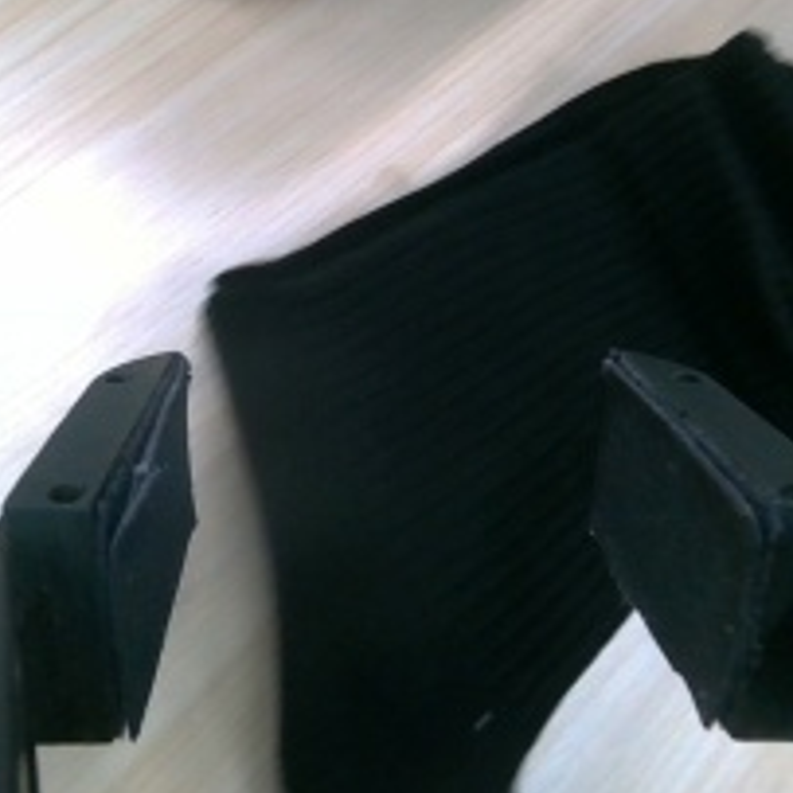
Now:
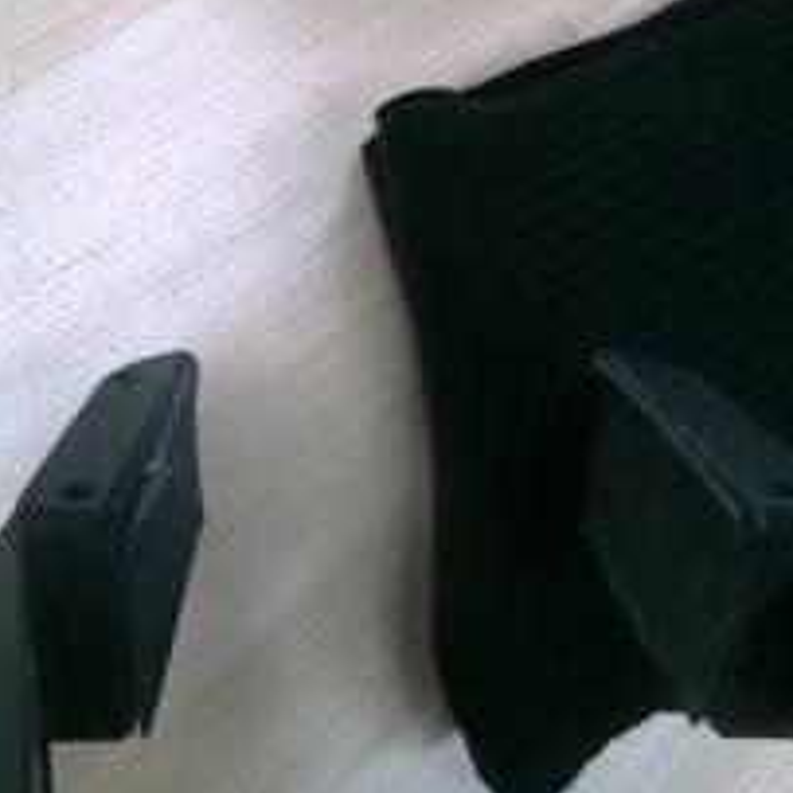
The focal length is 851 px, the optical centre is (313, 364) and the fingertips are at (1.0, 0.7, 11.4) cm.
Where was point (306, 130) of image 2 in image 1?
[155, 297]
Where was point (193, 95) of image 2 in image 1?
[47, 277]
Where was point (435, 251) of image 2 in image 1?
[272, 405]
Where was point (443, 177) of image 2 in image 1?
[277, 336]
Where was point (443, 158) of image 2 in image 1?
[284, 315]
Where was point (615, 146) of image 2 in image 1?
[436, 292]
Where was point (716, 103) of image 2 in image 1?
[533, 241]
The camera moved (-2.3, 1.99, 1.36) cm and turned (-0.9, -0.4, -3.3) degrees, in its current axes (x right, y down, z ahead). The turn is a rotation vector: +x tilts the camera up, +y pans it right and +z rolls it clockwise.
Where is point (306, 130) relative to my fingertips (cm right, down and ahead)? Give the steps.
Same point in image 1: (155, 297)
Lens distortion: small
Without the rotation = (155, 297) rotated by (0.9, 0.4, 3.3) degrees = (165, 275)
Shift in y = 275 - 130 = 145 px
Pixels from centre = 275 - 364 = -89 px
Depth = (focal length * move down - pixels from centre * move ahead) / shift = (851 * 1.99 - (-89) * 1.36) / 145 = (1693.49 - (-121.04)) / 145 = 1814.53 / 145 = 12.5 cm
Right of the camera = (x - centre x) * depth / focal length = (306 - 313) * 12.5 / 851 = -0.1 cm
Down from the camera = (y - centre y) * depth / focal length = (130 - 364) * 12.5 / 851 = -3.4 cm
Offset = (right, down, depth) - fingertips = (-0.1, -3.4, 12.5) - (1.0, 0.7, 11.4) = (-1.1, -4.1, 1.1) cm
Would closing now pinch that exact spot? no
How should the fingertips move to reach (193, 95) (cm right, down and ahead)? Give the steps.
Same point in image 1: (47, 277)
Lens distortion: small
Without the rotation = (47, 277) rotated by (0.9, 0.4, 3.3) degrees = (59, 249)
Shift in y = 249 - 95 = 154 px
Pixels from centre = 249 - 364 = -115 px
Depth = (focal length * move down - pixels from centre * move ahead) / shift = (851 * 1.99 - (-115) * 1.36) / 154 = (1693.49 - (-156.4)) / 154 = 1849.89 / 154 = 12.0 cm
Right of the camera = (x - centre x) * depth / focal length = (193 - 313) * 12.0 / 851 = -1.7 cm
Down from the camera = (y - centre y) * depth / focal length = (95 - 364) * 12.0 / 851 = -3.8 cm
Offset = (right, down, depth) - fingertips = (-1.7, -3.8, 12.0) - (1.0, 0.7, 11.4) = (-2.7, -4.5, 0.6) cm
Would closing now pinch that exact spot? no
